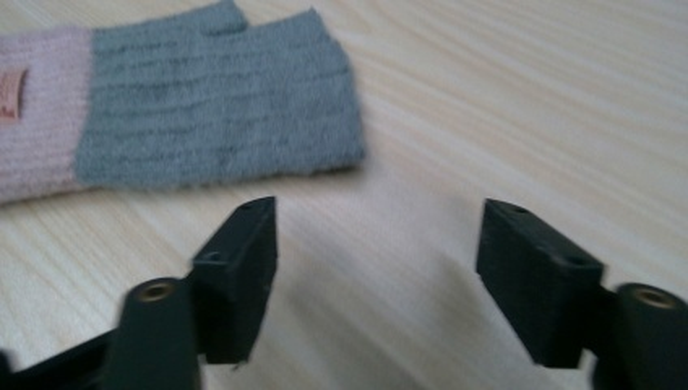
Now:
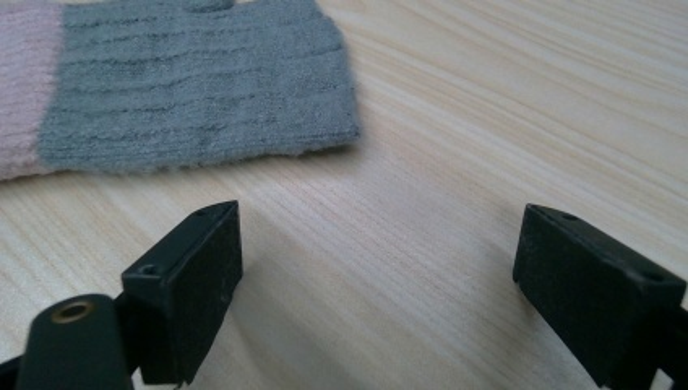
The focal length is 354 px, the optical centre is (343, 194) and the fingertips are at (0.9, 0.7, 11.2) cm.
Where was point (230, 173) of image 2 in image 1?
[246, 190]
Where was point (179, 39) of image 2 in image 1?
[198, 64]
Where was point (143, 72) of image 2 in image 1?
[166, 95]
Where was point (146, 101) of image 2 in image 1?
[170, 123]
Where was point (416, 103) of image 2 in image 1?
[416, 124]
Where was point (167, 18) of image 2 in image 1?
[187, 43]
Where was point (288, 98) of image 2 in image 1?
[298, 120]
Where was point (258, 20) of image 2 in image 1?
[270, 43]
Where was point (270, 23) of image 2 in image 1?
[281, 47]
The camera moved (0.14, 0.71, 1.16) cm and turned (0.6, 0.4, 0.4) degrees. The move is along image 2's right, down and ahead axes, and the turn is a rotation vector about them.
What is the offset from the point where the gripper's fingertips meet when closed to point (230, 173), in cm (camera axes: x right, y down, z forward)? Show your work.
Match in image 1: (246, 190)
Lens distortion: small
Corrected for the turn = (246, 190) rotated by (-0.6, -0.4, -0.4) degrees = (243, 194)
Disparity in y = 194 − 173 = 21 px
Pixels from centre = 194 − 194 = 0 px
Depth = (focal length × move down − pixels from centre × move ahead) ÷ disparity = (354 × 0.71 − 0 × 1.16) ÷ 21 = (251.34 − 0) ÷ 21 = 251.34 ÷ 21 = 12.0 cm
Right of the camera = (x − centre x) × depth ÷ focal length = (230 − 343) × 12.0 ÷ 354 = -3.8 cm
Down from the camera = (y − centre y) × depth ÷ focal length = (173 − 194) × 12.0 ÷ 354 = -0.7 cm
Offset = (right, down, depth) − fingertips = (-3.8, -0.7, 12.0) − (0.9, 0.7, 11.2) = (-4.7, -1.4, 0.8) cm
Is that point where the fingertips would close? maybe
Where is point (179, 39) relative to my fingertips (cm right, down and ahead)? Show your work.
Match in image 1: (198, 64)
Lens distortion: small
Corrected for the turn = (198, 64) rotated by (-0.6, -0.4, -0.4) degrees = (195, 69)
Disparity in y = 69 − 39 = 30 px
Pixels from centre = 69 − 194 = -125 px
Depth = (focal length × move down − pixels from centre × move ahead) ÷ disparity = (354 × 0.71 − (-125) × 1.16) ÷ 30 = (251.34 − (-145)) ÷ 30 = 396.34 ÷ 30 = 13.2 cm
Right of the camera = (x − centre x) × depth ÷ focal length = (179 − 343) × 13.2 ÷ 354 = -6.1 cm
Down from the camera = (y − centre y) × depth ÷ focal length = (39 − 194) × 13.2 ÷ 354 = -5.8 cm
Offset = (right, down, depth) − fingertips = (-6.1, -5.8, 13.2) − (0.9, 0.7, 11.2) = (-7.0, -6.5, 2.0) cm
Is that point where the fingertips would close? no
